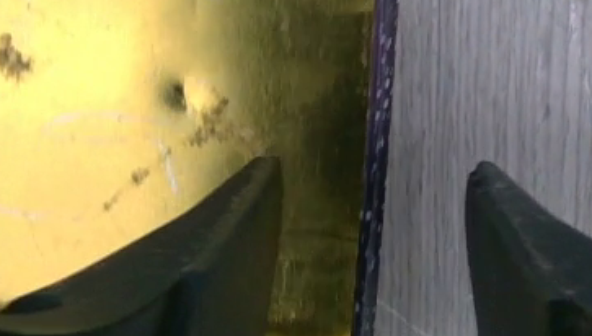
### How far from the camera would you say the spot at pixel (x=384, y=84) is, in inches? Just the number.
6.7

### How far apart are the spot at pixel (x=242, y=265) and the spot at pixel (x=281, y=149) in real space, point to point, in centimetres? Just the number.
6.7

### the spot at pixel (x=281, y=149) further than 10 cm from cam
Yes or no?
Yes

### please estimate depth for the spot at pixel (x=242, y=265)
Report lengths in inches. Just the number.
4.5

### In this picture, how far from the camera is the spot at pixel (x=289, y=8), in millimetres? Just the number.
169

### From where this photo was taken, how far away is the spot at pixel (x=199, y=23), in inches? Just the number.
6.8

